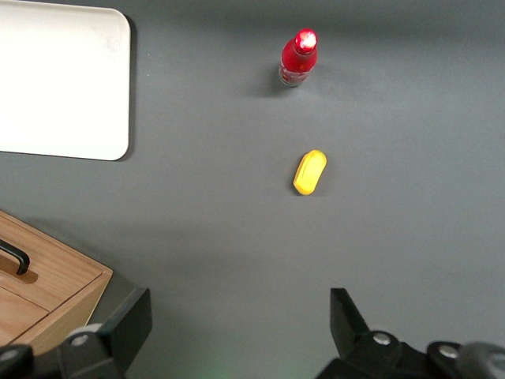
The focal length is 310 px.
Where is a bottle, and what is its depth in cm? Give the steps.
Location: (298, 57)
Edge pixels: (283, 49), (314, 65)
Size in the image = sqrt((314 - 283)**2 + (65 - 49)**2) = 35 px
Actual size ~ 4.9 cm
Depth = focal length * actual size / size in the image = 310 * 4.9 / 35 = 43.4 cm
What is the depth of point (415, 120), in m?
0.56
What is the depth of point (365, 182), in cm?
58.0
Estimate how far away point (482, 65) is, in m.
0.54
